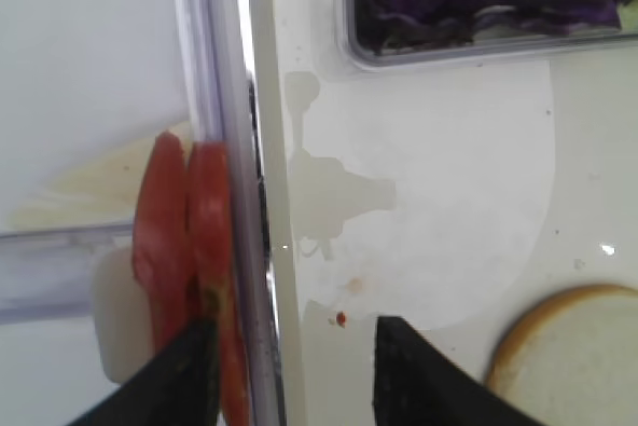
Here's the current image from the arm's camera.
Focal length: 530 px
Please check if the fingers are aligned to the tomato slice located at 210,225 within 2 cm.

No

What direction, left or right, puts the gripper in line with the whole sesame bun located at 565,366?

Right

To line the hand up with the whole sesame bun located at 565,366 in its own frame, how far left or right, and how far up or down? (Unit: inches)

4.1 in right, 2.1 in down

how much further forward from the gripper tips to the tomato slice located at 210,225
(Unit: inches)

1.2 in

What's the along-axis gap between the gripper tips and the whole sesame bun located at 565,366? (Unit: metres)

0.069 m

